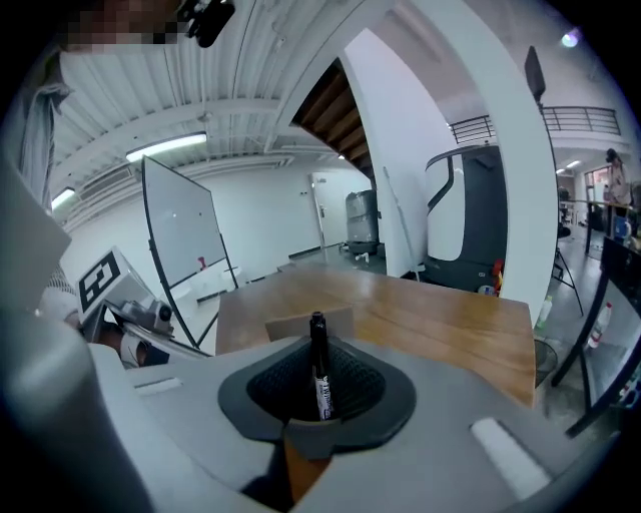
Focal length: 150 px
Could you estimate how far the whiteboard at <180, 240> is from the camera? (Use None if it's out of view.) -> Approximately 0.92 m.
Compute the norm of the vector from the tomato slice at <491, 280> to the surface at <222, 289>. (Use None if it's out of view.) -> None
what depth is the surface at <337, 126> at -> 1.99 m, roughly.
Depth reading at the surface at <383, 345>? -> It's about 0.26 m away.
